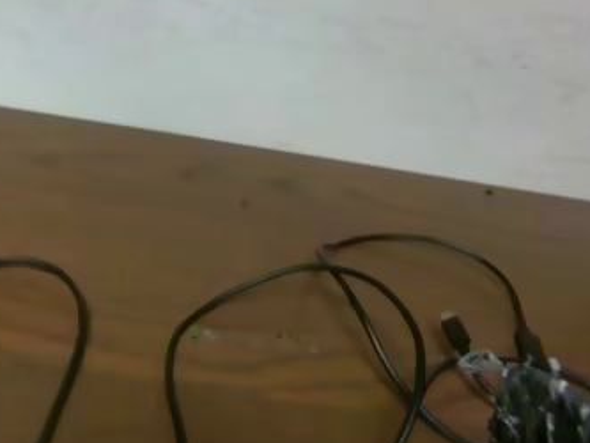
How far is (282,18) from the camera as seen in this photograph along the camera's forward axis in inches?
21.58

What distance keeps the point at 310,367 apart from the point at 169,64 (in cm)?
34.1

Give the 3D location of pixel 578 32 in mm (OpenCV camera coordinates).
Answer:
(266, -181, 598)

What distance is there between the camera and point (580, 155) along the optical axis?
2.197ft

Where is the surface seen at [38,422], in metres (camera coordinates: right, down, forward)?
(-0.126, 0.100, 0.267)

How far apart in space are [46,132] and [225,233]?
22.2 centimetres

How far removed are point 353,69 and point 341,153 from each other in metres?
0.090

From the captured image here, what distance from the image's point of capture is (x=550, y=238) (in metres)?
0.597

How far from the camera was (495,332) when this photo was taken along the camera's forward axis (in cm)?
44.0

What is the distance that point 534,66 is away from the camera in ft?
1.997

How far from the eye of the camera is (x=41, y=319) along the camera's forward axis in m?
0.326

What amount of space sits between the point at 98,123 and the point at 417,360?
1.275 ft

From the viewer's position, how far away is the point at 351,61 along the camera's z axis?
579mm

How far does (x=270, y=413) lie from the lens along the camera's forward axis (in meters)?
0.316

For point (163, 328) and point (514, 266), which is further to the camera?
point (514, 266)

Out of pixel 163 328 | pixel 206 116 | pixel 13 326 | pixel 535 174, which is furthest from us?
pixel 535 174

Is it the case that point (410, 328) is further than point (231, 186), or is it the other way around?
point (231, 186)

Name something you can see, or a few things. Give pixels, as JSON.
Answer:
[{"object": "black cables", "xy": [181, 442]}]
